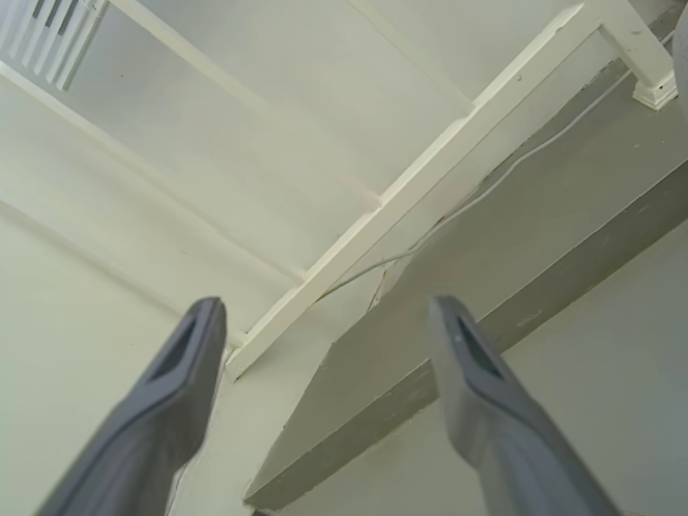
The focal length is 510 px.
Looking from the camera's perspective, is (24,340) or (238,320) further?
(238,320)

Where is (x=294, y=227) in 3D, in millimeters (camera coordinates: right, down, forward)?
(-106, -66, 1095)

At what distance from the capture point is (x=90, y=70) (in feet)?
3.015

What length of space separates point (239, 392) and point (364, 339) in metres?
0.271

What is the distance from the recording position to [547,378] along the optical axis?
0.686 metres

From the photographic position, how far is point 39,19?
82.7cm

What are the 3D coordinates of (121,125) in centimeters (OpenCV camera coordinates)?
(-43.5, -26.0, 96.8)

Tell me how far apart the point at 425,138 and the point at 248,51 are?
37.6 centimetres

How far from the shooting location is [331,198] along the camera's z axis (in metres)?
1.069

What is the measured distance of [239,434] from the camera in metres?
0.991

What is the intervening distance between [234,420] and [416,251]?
50.0 centimetres

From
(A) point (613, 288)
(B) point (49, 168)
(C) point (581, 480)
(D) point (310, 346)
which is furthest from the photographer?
(D) point (310, 346)

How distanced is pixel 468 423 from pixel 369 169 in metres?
0.980

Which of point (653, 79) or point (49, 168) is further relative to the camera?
point (49, 168)

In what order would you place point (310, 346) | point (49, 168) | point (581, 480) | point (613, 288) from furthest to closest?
1. point (310, 346)
2. point (49, 168)
3. point (613, 288)
4. point (581, 480)

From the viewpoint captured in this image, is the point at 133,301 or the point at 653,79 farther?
the point at 133,301

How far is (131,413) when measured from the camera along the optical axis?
0.249ft

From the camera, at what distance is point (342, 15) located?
901mm

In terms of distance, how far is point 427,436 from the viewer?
802 mm

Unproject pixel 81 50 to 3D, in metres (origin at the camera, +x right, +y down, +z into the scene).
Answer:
(-0.452, -0.360, 0.844)

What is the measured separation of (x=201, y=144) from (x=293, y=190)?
20.7 centimetres

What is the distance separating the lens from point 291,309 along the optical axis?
2.959ft

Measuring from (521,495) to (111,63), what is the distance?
1040mm
